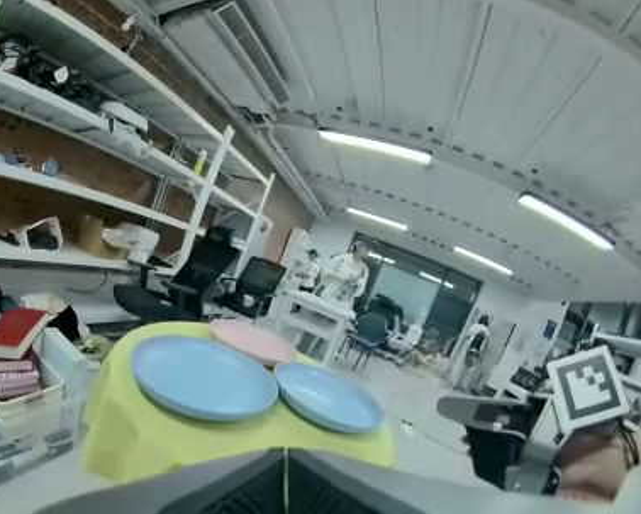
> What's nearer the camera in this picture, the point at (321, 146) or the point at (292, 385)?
That's the point at (292, 385).
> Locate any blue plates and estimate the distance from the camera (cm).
(202, 380), 35.6 cm
